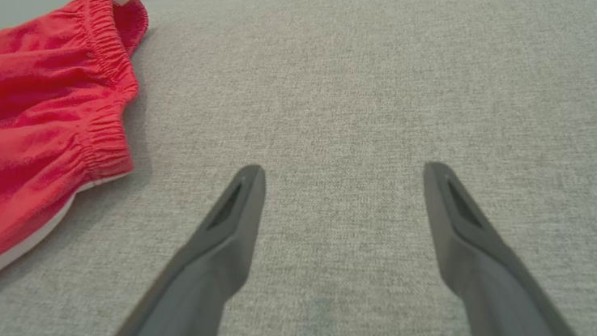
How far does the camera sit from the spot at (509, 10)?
About 0.235 metres.
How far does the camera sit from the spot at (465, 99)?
About 0.188 metres.
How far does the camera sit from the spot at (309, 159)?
About 0.184 metres.
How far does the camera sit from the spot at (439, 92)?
About 0.195 metres.
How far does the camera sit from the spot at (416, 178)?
About 0.164 metres.
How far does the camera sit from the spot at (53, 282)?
About 0.175 metres.
